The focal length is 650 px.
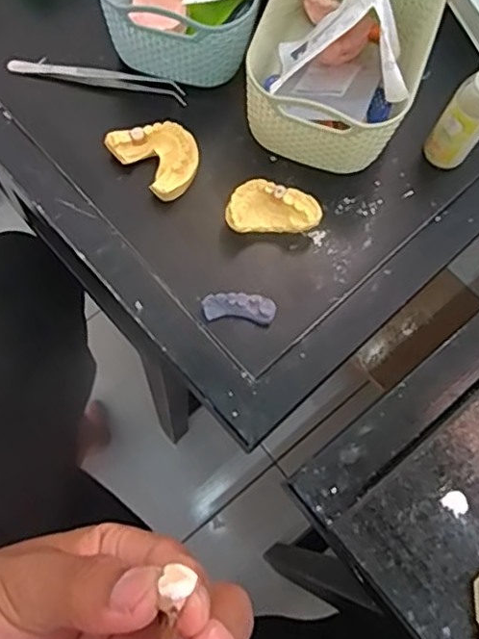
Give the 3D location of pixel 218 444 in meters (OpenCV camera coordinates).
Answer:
(-0.035, 0.209, 1.107)

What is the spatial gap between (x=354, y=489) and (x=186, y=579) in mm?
225

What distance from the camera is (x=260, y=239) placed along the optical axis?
1.600 feet

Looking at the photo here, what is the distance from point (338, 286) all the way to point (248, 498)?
68.9 cm

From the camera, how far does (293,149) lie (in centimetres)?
47.1

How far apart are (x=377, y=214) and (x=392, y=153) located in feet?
0.188

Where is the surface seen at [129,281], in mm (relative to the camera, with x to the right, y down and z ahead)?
(-79, -27, 464)

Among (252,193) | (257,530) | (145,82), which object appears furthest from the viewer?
(257,530)

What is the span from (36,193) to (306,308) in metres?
0.218

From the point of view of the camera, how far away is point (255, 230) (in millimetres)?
467

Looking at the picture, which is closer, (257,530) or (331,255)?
(331,255)

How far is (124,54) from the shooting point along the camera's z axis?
0.488 meters

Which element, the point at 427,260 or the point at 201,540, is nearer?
the point at 427,260

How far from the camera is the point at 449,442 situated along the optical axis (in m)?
0.378

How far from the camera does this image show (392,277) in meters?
0.482

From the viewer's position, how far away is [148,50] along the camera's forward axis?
473mm

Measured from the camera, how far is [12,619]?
0.654 feet

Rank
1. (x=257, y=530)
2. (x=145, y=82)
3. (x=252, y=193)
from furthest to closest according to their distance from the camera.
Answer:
(x=257, y=530) > (x=145, y=82) > (x=252, y=193)

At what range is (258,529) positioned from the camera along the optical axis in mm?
1067

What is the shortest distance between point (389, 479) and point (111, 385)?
805 millimetres

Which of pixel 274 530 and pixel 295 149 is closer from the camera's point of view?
pixel 295 149

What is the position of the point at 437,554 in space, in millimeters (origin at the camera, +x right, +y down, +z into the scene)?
(107, 127, 362)

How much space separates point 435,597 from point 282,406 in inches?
5.81
